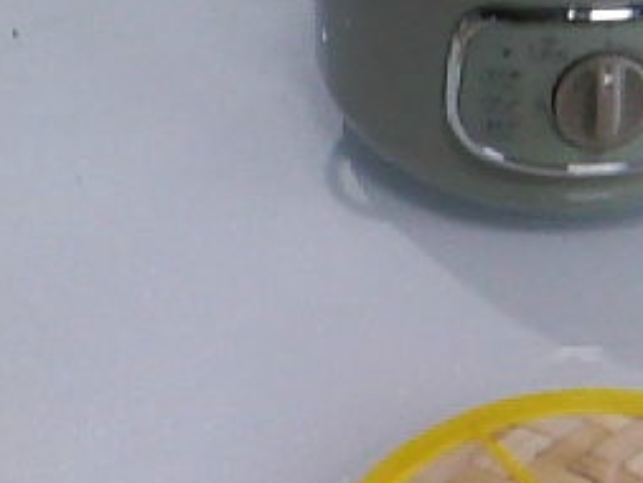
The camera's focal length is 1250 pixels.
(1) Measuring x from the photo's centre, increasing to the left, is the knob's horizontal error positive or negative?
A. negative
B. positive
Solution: A
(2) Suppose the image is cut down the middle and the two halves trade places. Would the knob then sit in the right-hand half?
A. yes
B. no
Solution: B
